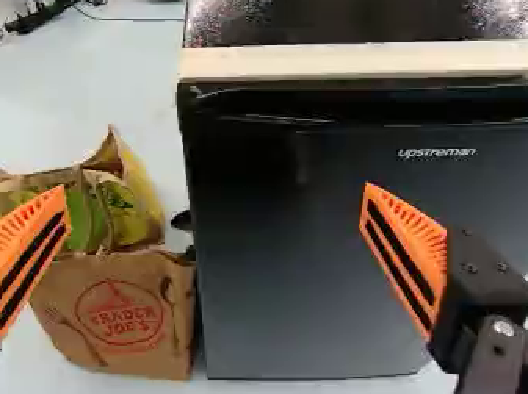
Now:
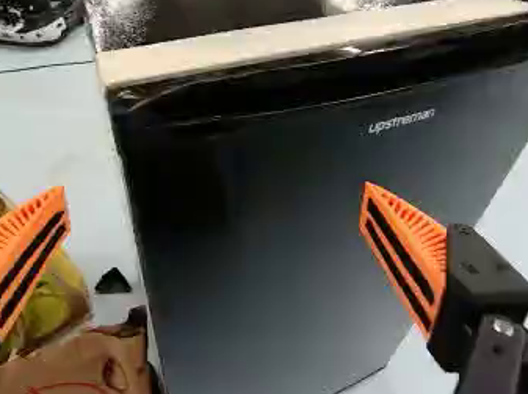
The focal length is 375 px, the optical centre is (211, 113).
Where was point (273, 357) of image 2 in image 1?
[296, 320]
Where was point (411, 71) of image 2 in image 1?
[453, 110]
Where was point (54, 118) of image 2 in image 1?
[166, 68]
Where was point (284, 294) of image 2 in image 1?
[310, 270]
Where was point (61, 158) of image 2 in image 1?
[166, 106]
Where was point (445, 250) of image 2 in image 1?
on the gripper
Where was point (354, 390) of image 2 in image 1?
[378, 381]
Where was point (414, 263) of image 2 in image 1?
on the gripper
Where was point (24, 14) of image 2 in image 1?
out of view
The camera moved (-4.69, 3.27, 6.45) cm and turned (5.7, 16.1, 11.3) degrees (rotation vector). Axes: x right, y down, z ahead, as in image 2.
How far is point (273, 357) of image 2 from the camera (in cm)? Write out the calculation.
In image 1: (296, 320)
Lens distortion: small
Without the rotation = (296, 320) rotated by (-5.7, -16.1, -11.3) degrees = (235, 351)
Shift in x = 235 − 273 = -38 px
Pixels from centre = 235 − 211 = 24 px
Depth = (focal length × move right − pixels from centre × move ahead) ÷ shift = (375 × (-4.69) − 24 × 6.45) ÷ (-38) = (-1758.75 − 154.8) ÷ (-38) = -1913.55 ÷ (-38) = 50.4 cm
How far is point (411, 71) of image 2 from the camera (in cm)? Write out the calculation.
In image 1: (453, 110)
Lens distortion: small
Without the rotation = (453, 110) rotated by (-5.7, -16.1, -11.3) degrees = (323, 113)
Shift in x = 323 − 411 = -88 px
Pixels from centre = 323 − 211 = 112 px
Depth = (focal length × move right − pixels from centre × move ahead) ÷ shift = (375 × (-4.69) − 112 × 6.45) ÷ (-88) = (-1758.75 − 722.4) ÷ (-88) = -2481.15 ÷ (-88) = 28.2 cm
